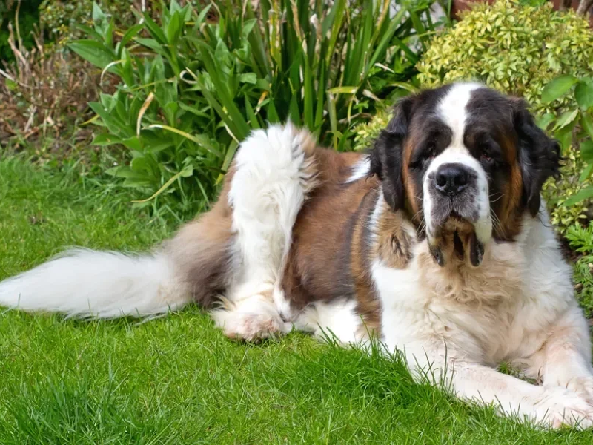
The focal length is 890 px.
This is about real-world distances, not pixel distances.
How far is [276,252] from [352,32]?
194cm

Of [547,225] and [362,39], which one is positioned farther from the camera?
[362,39]

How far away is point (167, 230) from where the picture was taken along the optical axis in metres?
5.34

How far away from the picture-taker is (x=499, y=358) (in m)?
3.45

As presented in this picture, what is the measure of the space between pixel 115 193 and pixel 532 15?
284cm

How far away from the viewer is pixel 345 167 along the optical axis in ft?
14.3

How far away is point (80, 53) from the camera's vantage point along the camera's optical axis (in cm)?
560

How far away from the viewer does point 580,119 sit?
3.96m

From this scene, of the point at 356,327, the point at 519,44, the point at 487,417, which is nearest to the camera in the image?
the point at 487,417

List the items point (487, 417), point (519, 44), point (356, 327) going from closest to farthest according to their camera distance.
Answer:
point (487, 417) → point (356, 327) → point (519, 44)

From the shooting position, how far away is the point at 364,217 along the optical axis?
3769mm

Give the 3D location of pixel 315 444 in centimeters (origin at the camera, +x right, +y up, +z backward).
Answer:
(6, -69, -277)

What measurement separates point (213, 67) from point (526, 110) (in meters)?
2.40

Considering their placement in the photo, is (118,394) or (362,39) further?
(362,39)

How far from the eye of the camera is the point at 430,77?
4.92 m

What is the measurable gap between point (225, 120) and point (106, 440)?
2917mm

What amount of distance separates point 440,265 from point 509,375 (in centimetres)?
46

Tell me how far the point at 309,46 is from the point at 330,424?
2.98m

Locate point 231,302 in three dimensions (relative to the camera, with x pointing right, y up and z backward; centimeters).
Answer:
(-31, -39, -428)

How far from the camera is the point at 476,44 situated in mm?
4706

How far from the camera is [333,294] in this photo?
3979mm

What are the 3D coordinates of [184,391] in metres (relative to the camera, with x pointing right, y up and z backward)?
(-0.40, -0.61, -3.21)

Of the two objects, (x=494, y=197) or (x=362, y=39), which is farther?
(x=362, y=39)
